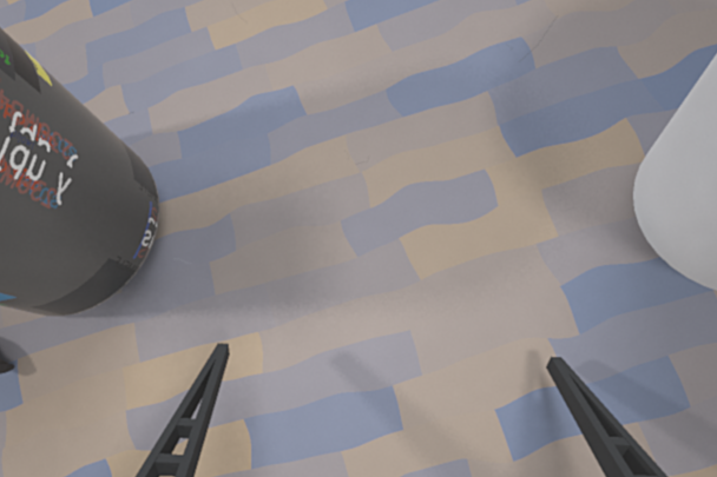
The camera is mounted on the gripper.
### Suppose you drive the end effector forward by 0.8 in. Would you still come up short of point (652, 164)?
yes

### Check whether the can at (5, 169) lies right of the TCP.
no

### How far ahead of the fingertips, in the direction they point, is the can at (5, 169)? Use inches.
0.2 in

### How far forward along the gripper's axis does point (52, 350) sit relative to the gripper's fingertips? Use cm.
2.5 cm

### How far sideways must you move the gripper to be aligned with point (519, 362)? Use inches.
right by 1.6 in

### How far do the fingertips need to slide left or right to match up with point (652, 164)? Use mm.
right by 76 mm

